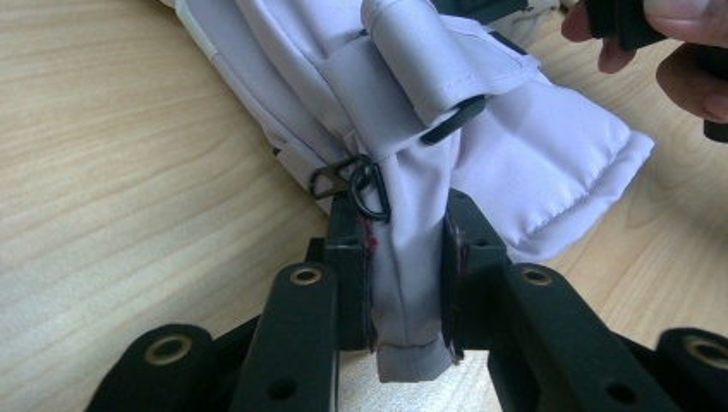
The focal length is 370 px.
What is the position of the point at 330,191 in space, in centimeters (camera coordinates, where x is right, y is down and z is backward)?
(-0.9, -0.4, -9.8)

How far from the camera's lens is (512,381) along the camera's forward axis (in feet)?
0.23

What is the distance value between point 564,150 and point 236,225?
0.12 meters

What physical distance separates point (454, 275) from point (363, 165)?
32 millimetres

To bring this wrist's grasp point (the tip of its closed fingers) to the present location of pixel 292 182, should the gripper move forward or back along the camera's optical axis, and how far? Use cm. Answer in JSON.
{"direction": "forward", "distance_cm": 2.2}

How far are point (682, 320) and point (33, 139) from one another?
0.26m

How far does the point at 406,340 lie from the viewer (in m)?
0.09

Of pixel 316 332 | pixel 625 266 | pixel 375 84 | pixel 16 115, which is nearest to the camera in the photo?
pixel 316 332

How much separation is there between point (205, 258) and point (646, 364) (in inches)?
4.33

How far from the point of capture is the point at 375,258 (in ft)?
0.29

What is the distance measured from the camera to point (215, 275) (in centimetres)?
11.3

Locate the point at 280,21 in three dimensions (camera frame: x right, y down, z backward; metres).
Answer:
(-0.023, -0.050, -0.100)

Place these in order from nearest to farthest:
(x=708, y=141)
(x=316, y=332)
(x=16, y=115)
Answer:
(x=316, y=332) → (x=16, y=115) → (x=708, y=141)

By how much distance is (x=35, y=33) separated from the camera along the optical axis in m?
0.13

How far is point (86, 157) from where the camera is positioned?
0.384 ft

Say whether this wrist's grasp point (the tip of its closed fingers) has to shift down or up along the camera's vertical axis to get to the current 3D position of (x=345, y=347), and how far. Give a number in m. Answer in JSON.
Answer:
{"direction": "down", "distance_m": 0.023}

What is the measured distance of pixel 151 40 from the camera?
145 mm

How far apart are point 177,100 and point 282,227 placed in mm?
62

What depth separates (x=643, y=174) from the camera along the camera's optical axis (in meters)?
0.20

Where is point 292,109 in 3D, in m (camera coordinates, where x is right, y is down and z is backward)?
(-0.022, -0.030, -0.115)

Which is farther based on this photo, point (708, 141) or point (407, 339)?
point (708, 141)

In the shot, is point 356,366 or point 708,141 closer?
point 356,366

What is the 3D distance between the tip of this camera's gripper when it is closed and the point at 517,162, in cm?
4.8

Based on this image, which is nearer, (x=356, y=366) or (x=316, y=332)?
(x=316, y=332)

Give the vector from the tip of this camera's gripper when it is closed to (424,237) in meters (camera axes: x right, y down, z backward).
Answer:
(0.005, 0.000, 0.024)

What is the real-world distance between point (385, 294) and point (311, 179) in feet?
0.13

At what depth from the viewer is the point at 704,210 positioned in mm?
208
